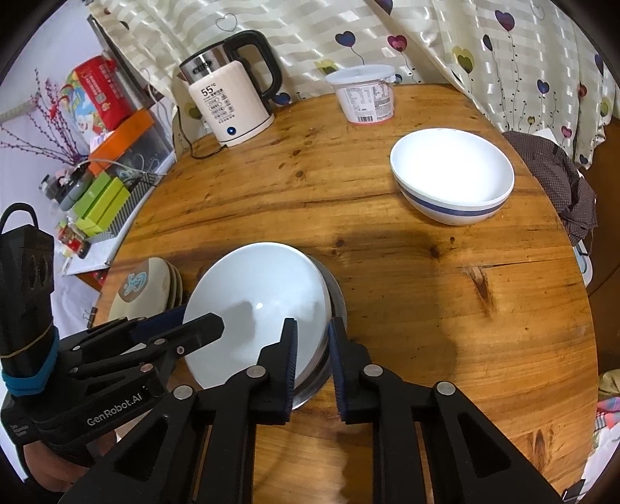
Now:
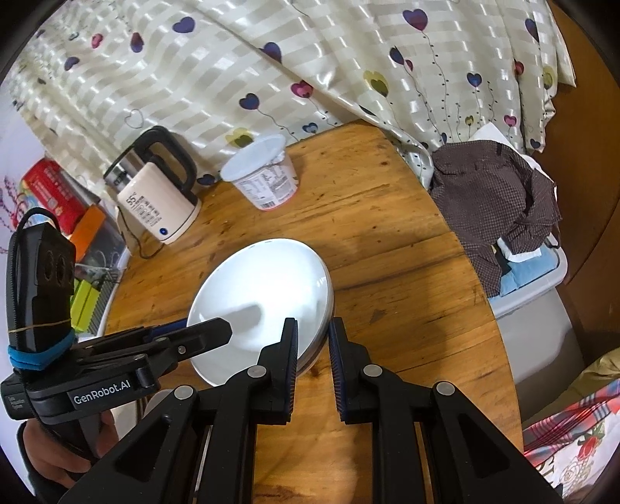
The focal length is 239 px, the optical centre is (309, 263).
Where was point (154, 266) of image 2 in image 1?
[211, 164]
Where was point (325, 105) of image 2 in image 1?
[414, 62]
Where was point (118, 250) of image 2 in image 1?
[160, 158]
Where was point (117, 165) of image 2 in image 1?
[199, 56]
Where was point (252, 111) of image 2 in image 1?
[345, 47]
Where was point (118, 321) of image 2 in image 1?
[153, 216]
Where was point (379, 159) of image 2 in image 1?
[468, 114]
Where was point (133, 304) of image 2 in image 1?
[177, 198]
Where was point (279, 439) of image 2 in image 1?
[390, 327]
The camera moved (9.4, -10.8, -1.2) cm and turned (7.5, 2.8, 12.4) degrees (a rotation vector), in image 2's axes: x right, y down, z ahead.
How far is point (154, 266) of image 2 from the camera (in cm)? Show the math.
Same point in image 1: (211, 164)
Lens distortion: too large to triangulate
Depth by eye ~ 47.0 cm
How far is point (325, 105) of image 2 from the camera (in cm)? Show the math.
Same point in image 1: (414, 62)
Lens distortion: too large to triangulate
Depth by eye ~ 47.1 cm
